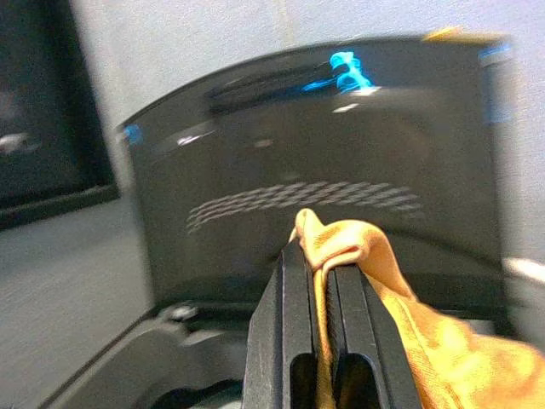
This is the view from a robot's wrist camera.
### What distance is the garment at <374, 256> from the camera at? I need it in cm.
9.1 cm

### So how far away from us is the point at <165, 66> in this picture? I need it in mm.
594 mm

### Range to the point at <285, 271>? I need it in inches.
3.4 in

